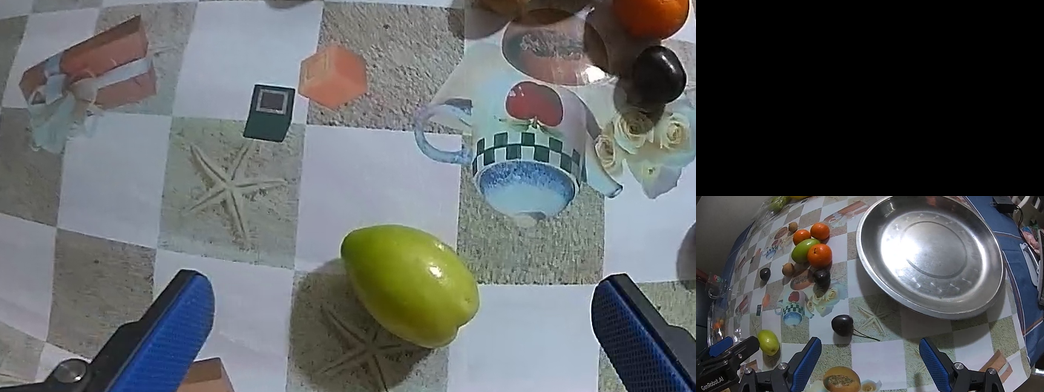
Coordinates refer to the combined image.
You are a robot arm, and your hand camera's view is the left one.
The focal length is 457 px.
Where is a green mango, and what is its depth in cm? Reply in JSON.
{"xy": [409, 283], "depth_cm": 14.8}
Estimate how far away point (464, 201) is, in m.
0.188
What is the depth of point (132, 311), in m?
0.175
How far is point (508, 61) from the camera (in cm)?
20.2
